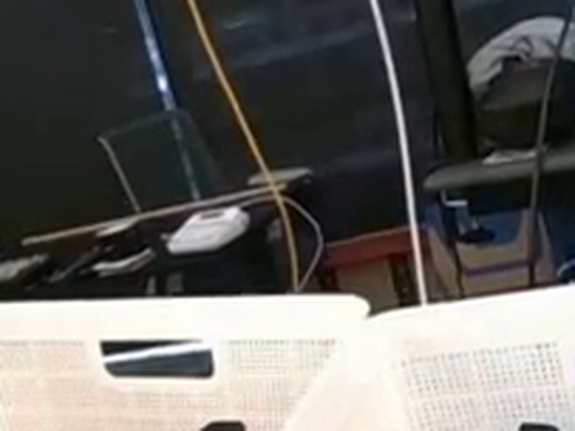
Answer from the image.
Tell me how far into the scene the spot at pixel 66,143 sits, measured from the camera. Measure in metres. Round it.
3.4 m
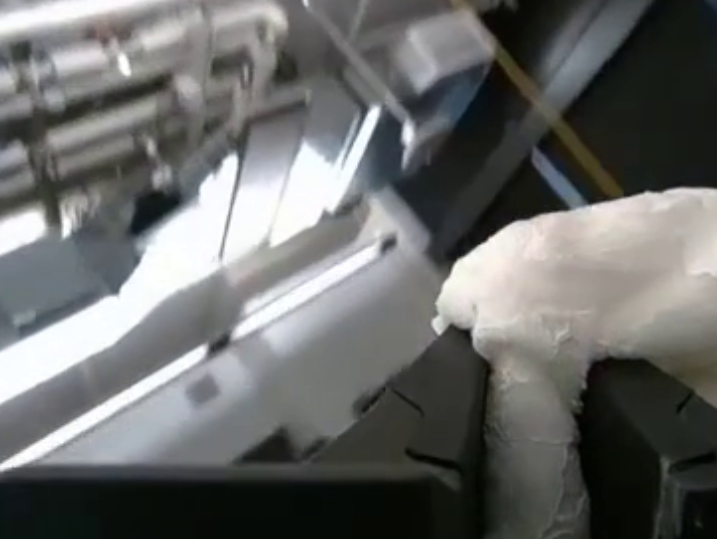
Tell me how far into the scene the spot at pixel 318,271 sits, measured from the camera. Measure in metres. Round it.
4.0 m
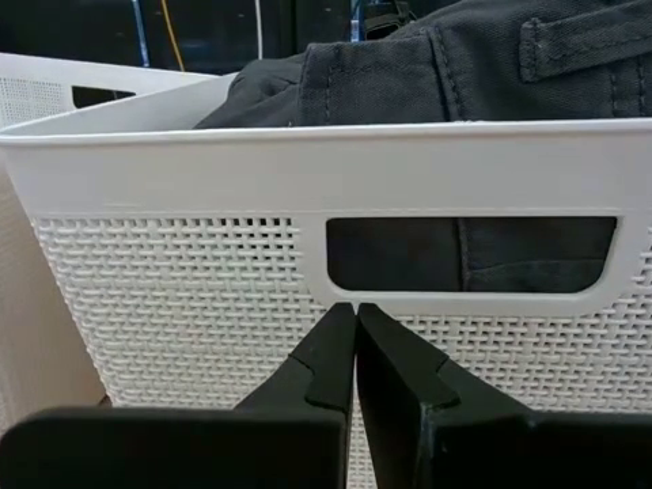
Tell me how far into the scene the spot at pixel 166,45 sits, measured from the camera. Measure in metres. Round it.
2.9 m
